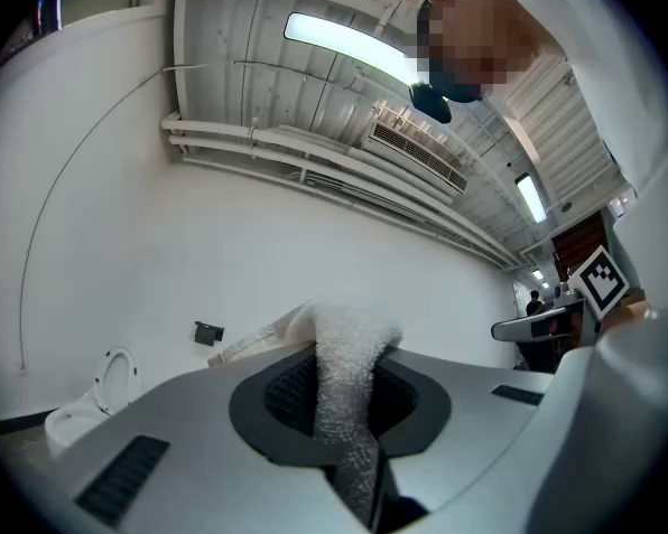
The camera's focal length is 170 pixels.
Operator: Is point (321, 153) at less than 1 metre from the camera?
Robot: no
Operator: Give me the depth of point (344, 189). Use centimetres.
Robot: ~185.3 centimetres
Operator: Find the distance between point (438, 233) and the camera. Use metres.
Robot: ~2.304 metres
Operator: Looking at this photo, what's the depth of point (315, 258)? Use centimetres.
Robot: ~157.6 centimetres
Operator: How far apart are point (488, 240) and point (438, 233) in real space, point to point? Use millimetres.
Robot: ~949 millimetres
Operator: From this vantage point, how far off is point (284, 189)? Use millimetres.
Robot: ~1738 millimetres
